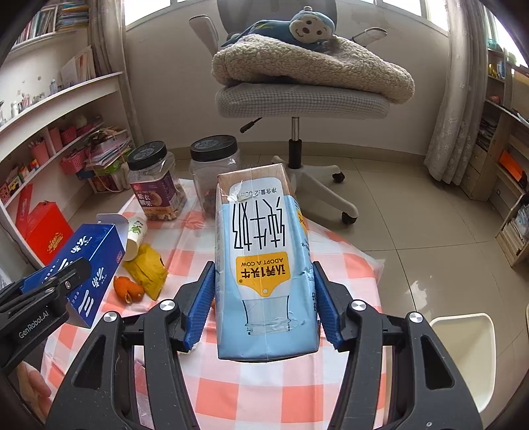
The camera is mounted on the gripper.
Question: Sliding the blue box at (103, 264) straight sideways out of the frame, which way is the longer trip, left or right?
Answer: right

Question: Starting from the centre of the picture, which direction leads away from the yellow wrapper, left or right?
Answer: right

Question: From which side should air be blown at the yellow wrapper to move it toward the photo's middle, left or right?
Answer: left

